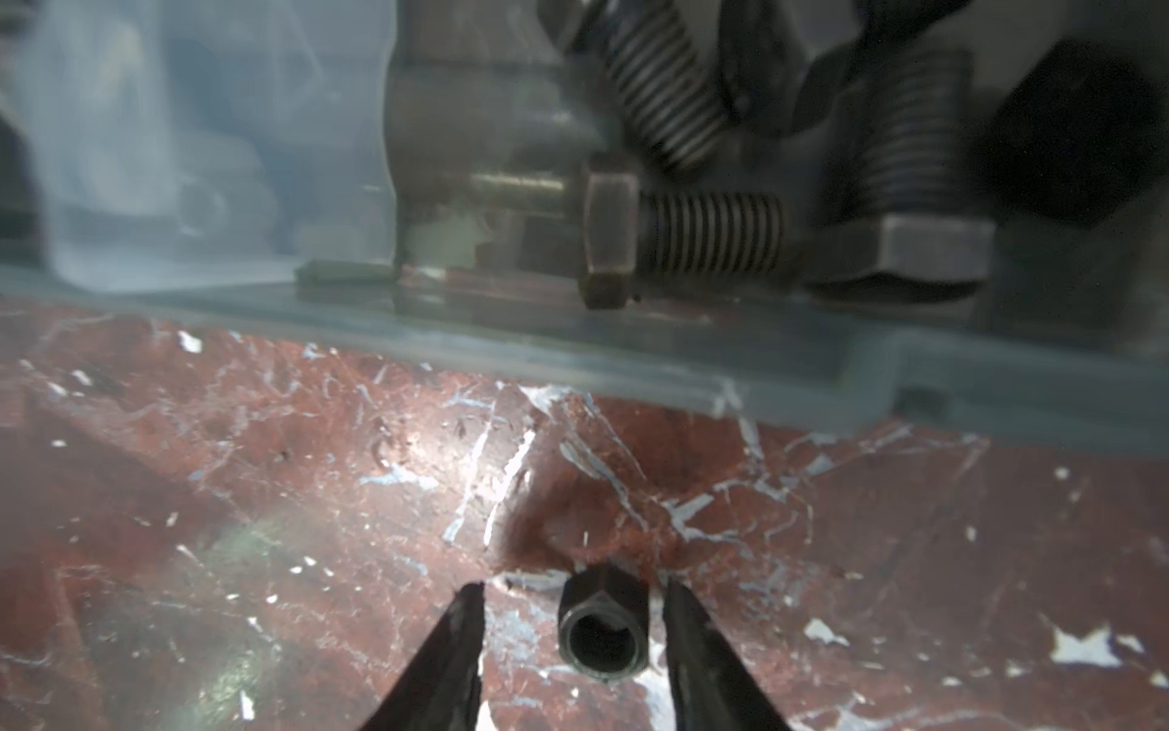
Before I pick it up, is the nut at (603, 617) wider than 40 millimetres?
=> No
